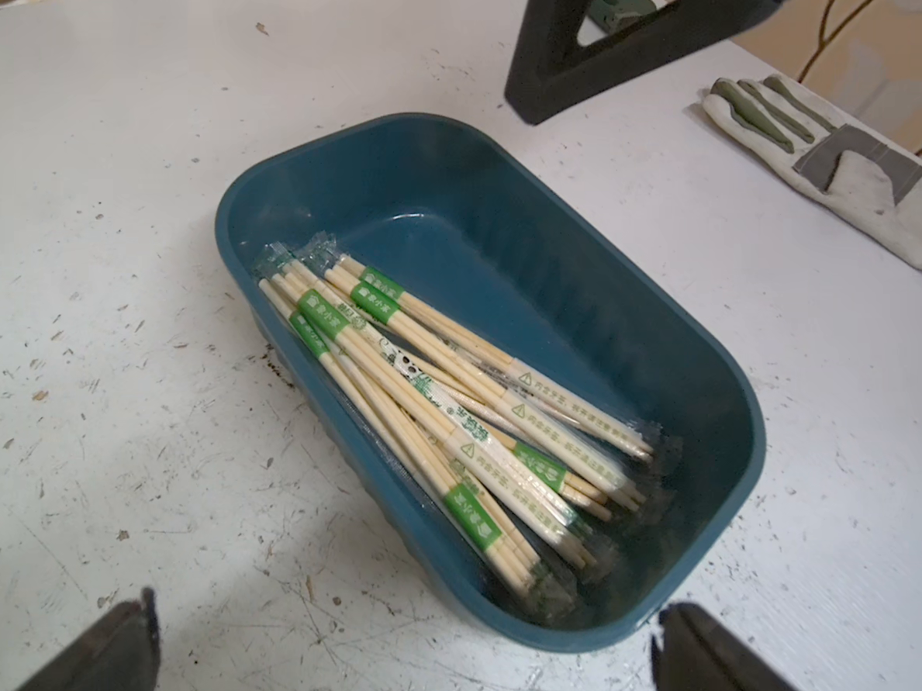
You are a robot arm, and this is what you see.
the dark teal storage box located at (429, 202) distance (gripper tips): 29.1 centimetres
